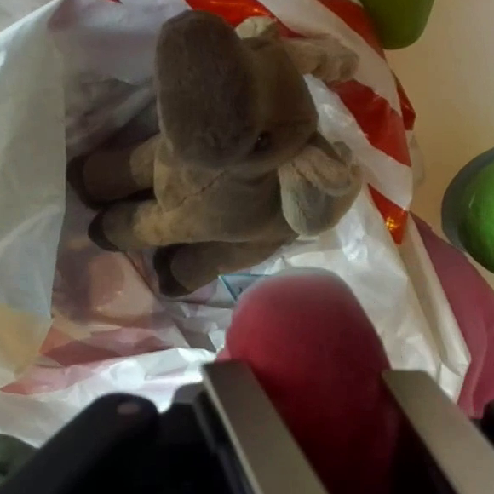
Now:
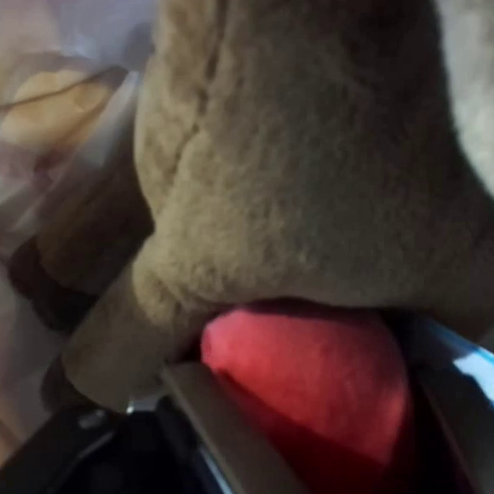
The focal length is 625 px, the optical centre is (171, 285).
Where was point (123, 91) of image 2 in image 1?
[126, 106]
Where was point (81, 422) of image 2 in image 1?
on the gripper
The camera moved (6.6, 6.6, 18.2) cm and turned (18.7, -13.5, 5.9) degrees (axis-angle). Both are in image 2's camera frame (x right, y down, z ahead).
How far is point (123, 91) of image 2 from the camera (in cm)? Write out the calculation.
Match in image 1: (126, 106)
Lens distortion: small
Without the rotation = (126, 106) rotated by (-18.7, 13.5, -5.9) degrees = (267, 312)
Disparity in y = 312 - 91 = 221 px
Pixels from centre = 312 - 285 = 27 px
Depth = (focal length × move down - pixels from centre × move ahead) / disparity = (625 × 6.6 - 27 × 18.2) / 221 = (4125 - 491.4) / 221 = 3633.6 / 221 = 16.4 cm
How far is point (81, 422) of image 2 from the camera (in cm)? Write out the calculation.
Match in image 1: it moves with the camera, so can't triangulate
Depth ≈ 11.1 cm
